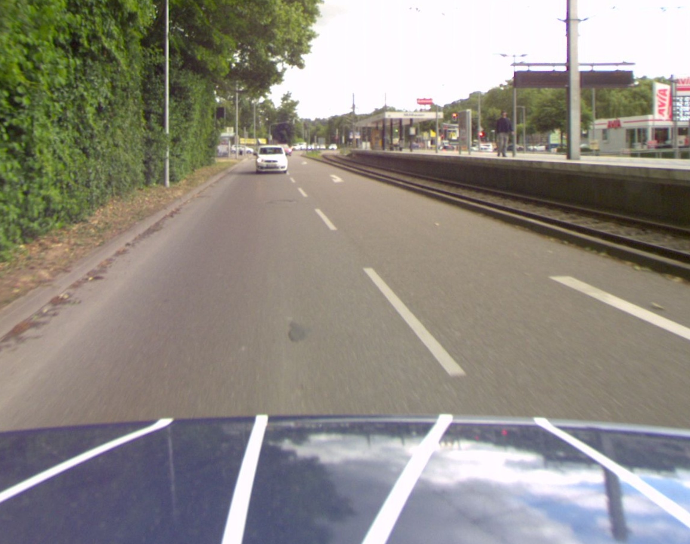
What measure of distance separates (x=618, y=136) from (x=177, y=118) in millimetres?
66730

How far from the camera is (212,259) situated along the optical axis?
7.93 meters

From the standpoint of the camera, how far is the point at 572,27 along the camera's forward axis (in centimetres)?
1737

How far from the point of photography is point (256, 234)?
9.88 meters

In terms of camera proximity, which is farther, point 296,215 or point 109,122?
point 296,215

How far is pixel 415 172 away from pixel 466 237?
22253mm

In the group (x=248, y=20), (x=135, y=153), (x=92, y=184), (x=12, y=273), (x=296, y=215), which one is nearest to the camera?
(x=12, y=273)

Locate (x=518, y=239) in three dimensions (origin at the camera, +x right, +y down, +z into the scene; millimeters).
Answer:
(2737, -602, 9518)

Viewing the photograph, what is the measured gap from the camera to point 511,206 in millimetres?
15719

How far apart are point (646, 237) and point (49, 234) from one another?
33.1 ft

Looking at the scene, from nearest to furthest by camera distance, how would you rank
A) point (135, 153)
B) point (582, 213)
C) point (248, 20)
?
point (135, 153), point (582, 213), point (248, 20)

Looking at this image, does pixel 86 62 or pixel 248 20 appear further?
pixel 248 20

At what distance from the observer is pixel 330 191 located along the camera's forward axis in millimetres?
18219

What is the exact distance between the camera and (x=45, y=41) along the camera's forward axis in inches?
237

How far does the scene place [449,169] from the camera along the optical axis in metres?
25.6

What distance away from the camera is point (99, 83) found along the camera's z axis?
783cm

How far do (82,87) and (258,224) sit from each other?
455 cm

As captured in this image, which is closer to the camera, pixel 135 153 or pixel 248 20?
pixel 135 153

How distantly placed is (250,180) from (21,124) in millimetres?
17589

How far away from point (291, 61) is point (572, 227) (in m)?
25.6

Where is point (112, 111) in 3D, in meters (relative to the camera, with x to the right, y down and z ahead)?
(-4.24, -2.82, 8.99)

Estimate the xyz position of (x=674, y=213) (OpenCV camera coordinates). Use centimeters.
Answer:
(648, -130, 1213)

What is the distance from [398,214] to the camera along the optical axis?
12.6 m
